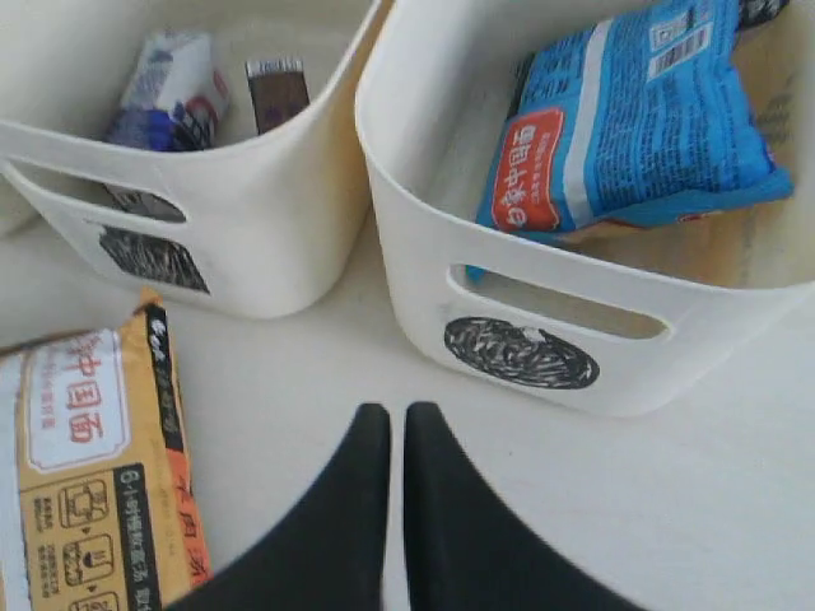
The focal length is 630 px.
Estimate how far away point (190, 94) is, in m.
0.375
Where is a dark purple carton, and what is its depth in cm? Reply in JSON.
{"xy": [278, 92], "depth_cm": 34.8}
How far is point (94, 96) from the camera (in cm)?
35.4
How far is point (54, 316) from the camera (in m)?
0.356
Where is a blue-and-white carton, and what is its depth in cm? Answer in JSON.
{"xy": [172, 89], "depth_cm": 36.7}
